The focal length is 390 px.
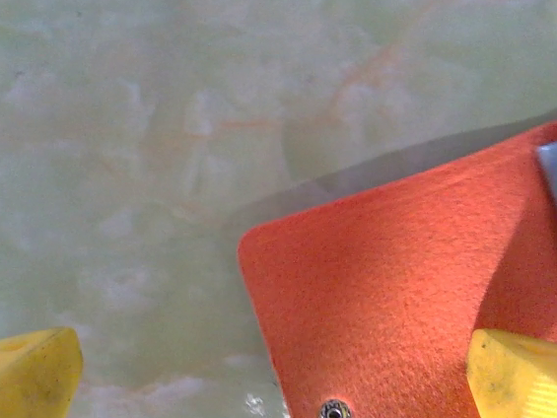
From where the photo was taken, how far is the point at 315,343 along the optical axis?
0.326 feet

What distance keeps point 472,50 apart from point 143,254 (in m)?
0.100

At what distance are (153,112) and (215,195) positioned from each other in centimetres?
2.9

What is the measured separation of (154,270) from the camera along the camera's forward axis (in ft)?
0.349

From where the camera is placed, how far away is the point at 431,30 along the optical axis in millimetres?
96

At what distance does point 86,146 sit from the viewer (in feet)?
0.352

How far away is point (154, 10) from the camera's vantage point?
10.3 cm

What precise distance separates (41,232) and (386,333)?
100 mm

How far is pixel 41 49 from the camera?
0.108m

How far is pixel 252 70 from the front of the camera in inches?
3.98

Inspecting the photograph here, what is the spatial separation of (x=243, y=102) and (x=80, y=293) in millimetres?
71

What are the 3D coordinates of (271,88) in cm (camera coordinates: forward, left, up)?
(10.1, 0.2, 3.2)

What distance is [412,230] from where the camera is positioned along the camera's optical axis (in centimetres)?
9.6

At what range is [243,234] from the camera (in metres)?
0.103

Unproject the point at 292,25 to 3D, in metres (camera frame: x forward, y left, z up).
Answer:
(0.099, -0.004, 0.048)

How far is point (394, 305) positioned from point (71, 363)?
7.9 cm

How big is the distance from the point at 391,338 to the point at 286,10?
88 mm

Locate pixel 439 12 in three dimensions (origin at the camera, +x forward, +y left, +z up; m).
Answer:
(0.095, -0.040, 0.048)
